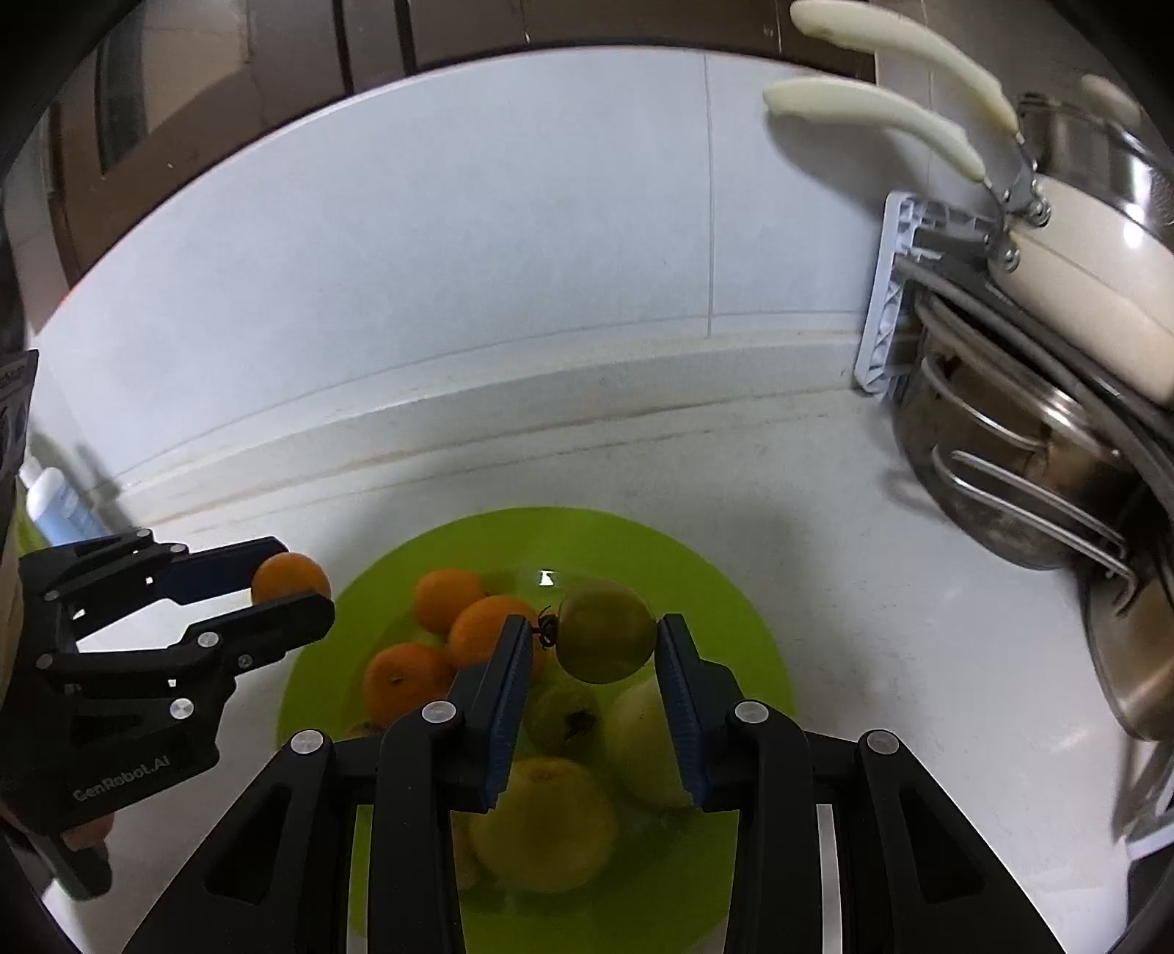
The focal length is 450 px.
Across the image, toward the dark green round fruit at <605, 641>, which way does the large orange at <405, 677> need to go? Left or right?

right

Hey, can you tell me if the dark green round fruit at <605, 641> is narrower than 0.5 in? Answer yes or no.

no

